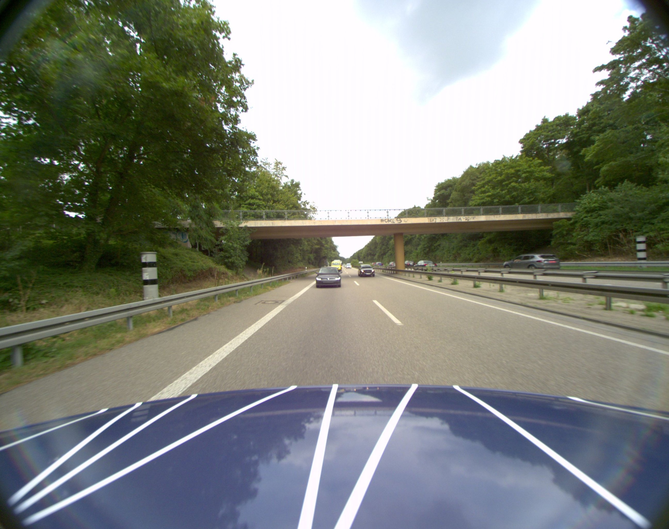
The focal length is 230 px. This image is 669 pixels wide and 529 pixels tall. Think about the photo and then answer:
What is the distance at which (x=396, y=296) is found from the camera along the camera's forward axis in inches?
403

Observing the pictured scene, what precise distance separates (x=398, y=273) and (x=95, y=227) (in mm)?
23031

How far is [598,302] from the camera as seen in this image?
6.79m

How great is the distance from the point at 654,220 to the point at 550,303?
69.3 feet

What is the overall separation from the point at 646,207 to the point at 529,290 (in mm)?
20965

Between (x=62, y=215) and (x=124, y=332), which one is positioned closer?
(x=124, y=332)

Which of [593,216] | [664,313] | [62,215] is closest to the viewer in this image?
[664,313]

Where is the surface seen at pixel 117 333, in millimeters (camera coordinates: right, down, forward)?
(-5164, 1576, 5553)

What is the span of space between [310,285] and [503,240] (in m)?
31.6

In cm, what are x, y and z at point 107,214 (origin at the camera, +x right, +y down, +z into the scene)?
(-901, -209, 926)

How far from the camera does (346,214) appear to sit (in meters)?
24.0

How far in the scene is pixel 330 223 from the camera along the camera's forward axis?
77.7 ft

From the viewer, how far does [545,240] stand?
33.3m

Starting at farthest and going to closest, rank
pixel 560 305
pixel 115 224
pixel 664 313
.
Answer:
1. pixel 115 224
2. pixel 560 305
3. pixel 664 313

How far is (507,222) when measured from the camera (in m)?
27.2

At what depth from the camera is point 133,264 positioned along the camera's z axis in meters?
11.3

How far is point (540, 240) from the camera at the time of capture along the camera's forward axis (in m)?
31.8

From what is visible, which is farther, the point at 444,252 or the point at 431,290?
the point at 444,252

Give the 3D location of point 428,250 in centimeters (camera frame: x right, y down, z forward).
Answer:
(2596, -464, 6559)

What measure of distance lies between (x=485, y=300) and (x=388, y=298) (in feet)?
11.7

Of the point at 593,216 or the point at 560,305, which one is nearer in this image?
the point at 560,305

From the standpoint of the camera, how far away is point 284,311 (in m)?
8.52

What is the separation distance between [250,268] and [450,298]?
23.7m
